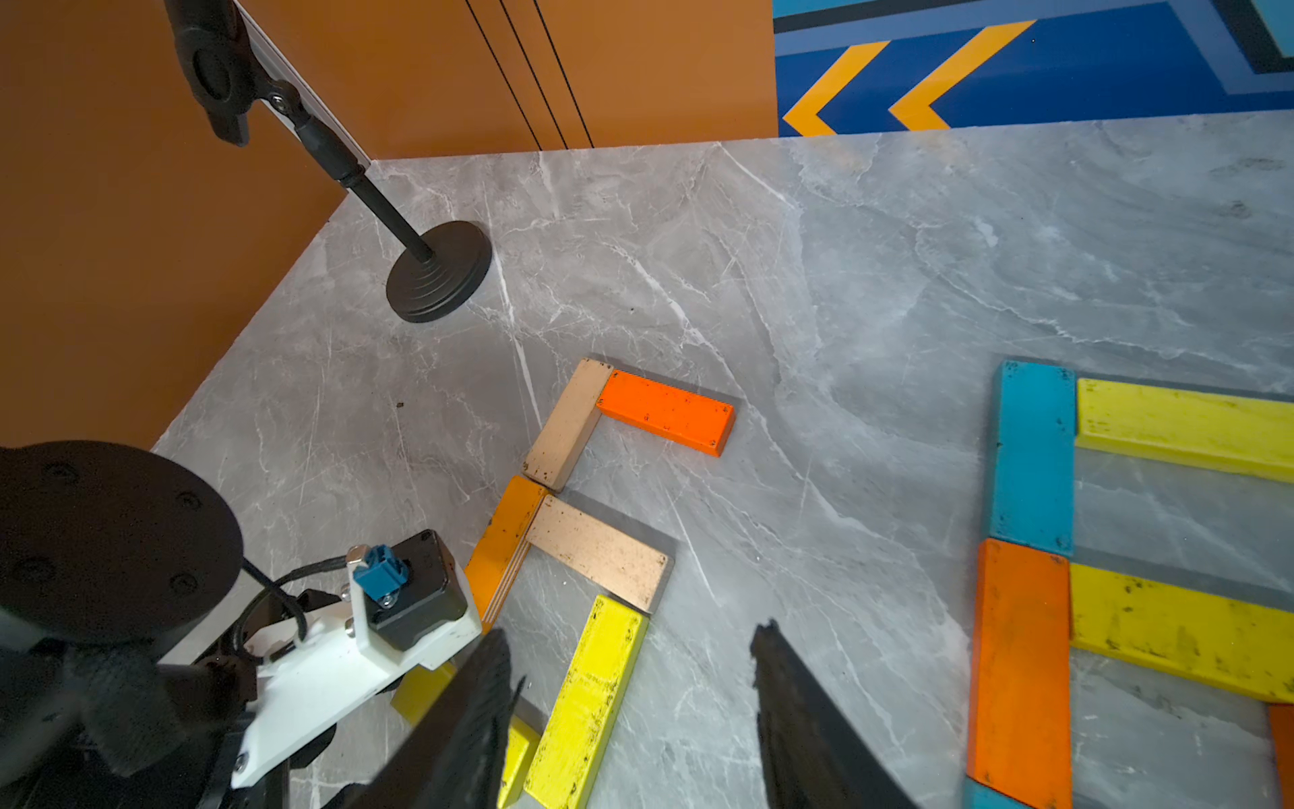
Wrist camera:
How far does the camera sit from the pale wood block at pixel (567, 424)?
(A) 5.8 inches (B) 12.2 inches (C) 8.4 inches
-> B
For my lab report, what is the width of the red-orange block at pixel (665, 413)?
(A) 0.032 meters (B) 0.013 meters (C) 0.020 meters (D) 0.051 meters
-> A
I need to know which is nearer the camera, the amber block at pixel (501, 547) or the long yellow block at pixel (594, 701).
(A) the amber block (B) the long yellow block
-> B
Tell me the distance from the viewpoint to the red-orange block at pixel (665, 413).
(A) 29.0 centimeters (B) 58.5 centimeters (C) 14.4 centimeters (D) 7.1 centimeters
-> A
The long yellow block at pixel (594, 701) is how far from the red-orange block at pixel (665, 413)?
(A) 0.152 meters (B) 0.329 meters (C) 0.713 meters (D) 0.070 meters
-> A
